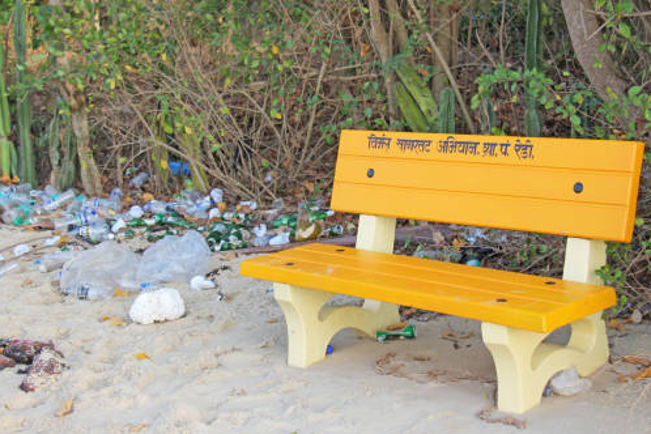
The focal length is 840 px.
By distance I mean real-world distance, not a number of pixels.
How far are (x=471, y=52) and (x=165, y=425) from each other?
3427 mm

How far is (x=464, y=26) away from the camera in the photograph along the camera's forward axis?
547cm

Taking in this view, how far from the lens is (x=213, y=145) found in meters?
5.97

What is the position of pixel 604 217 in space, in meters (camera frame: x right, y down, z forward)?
(1.00, 0.00, 3.01)

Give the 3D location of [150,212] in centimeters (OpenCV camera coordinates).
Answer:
(-132, -3, 633)

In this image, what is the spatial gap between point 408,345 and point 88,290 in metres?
1.81

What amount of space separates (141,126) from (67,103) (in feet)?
2.16

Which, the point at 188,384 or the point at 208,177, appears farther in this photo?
the point at 208,177

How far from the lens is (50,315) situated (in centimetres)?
408

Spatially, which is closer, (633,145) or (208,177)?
(633,145)

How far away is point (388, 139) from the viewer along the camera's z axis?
11.9 feet

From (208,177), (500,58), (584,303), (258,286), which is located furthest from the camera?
(208,177)

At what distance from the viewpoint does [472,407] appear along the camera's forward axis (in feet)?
9.45

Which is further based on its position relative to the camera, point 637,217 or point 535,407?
point 637,217

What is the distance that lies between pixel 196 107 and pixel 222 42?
0.58m

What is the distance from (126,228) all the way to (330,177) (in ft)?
4.91

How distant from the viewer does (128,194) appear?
6.87 meters

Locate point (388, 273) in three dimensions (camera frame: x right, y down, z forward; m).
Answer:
(0.24, 0.21, 3.11)

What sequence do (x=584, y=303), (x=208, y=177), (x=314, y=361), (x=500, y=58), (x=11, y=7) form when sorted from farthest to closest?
(x=11, y=7), (x=208, y=177), (x=500, y=58), (x=314, y=361), (x=584, y=303)

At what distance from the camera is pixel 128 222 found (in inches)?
239

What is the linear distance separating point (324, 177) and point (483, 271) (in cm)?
286

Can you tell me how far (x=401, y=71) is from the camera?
17.5ft

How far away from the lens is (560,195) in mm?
3129
